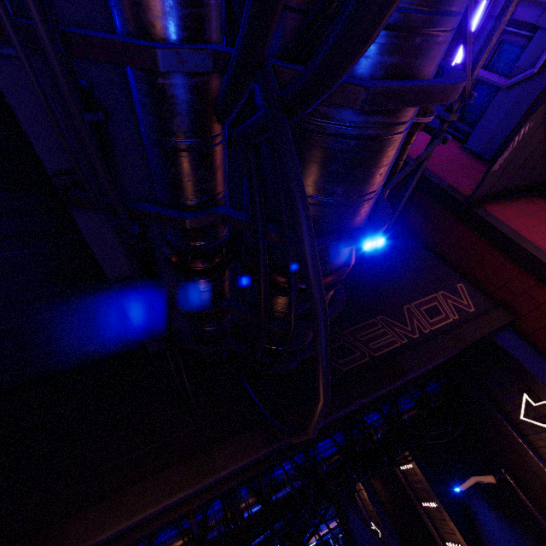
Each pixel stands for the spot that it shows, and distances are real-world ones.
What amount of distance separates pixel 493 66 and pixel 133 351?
16.9 m

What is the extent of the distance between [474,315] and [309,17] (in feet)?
32.0

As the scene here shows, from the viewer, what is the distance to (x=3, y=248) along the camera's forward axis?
152 inches

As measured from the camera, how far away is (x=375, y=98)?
6.29ft

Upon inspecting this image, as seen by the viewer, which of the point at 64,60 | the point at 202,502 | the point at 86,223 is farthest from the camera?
the point at 202,502

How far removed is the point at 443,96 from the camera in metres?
2.19

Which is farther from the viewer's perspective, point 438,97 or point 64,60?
point 438,97

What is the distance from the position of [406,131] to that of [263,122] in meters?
1.51

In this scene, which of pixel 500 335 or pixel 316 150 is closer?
pixel 316 150

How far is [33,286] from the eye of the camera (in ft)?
14.7

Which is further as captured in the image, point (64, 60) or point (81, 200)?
point (81, 200)

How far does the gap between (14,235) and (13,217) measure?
1.06ft

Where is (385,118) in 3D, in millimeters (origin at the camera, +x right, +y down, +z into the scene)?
(933, -1287, 2270)

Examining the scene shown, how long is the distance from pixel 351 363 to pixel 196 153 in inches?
252

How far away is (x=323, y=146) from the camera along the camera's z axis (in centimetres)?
240

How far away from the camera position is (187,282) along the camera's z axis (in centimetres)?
430

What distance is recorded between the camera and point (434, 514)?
44.9 feet

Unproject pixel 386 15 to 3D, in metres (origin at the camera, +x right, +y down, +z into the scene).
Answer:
(0.47, -1.06, 1.13)

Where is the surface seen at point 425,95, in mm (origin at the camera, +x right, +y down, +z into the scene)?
(1162, -1351, 2084)

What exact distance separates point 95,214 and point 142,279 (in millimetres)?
1591

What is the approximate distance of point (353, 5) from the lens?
3.70 feet

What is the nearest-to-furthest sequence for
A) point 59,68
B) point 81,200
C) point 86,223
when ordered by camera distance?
point 59,68 < point 81,200 < point 86,223

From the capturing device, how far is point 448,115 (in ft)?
24.6
